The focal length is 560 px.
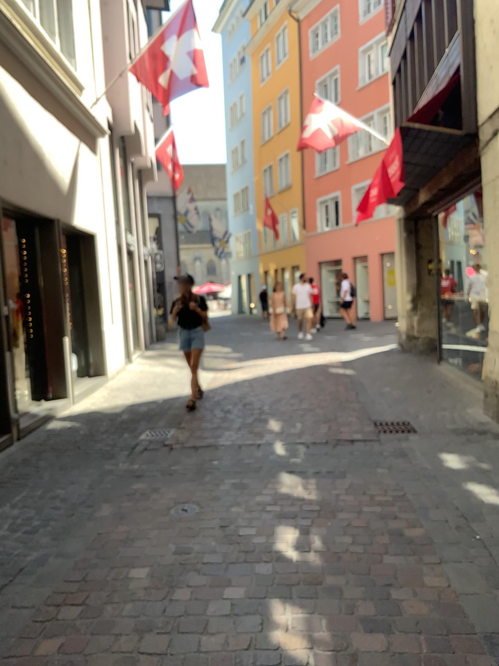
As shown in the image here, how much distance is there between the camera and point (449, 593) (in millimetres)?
2496

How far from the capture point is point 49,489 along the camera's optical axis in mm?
4102

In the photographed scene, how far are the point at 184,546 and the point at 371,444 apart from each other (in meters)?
2.32

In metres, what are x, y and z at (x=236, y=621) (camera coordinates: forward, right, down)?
(2.31, -0.06, 1.19)

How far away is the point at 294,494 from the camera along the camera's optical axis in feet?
12.3

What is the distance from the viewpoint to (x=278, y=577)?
2.66m

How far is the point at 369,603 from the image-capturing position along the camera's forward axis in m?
2.42

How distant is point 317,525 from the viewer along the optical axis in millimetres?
3232

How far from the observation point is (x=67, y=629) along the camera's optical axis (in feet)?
7.77

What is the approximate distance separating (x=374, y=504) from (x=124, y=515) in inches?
61.6

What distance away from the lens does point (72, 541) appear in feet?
10.6

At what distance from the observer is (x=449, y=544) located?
2965 mm

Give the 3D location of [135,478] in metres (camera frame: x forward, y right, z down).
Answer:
(4.25, -0.87, 1.11)

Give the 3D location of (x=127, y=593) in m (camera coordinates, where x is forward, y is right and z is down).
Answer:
(2.61, -0.57, 1.21)
